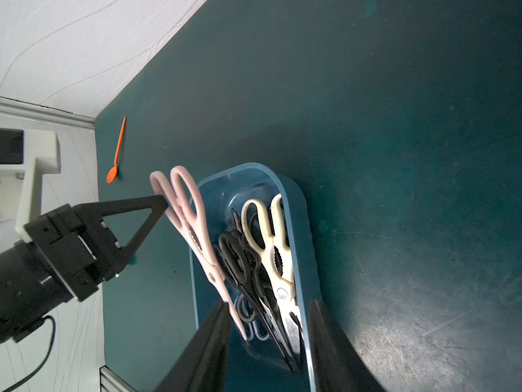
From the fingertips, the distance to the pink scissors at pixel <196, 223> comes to 15.0 centimetres.
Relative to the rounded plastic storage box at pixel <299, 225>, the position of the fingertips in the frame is lower.
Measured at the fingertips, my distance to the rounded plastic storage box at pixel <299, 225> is 13.7 centimetres.
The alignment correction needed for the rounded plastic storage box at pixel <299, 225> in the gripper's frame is 4.0 centimetres to the right and 4.1 centimetres down.
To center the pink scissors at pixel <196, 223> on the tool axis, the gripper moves 6.7 centimetres to the left and 4.1 centimetres down.
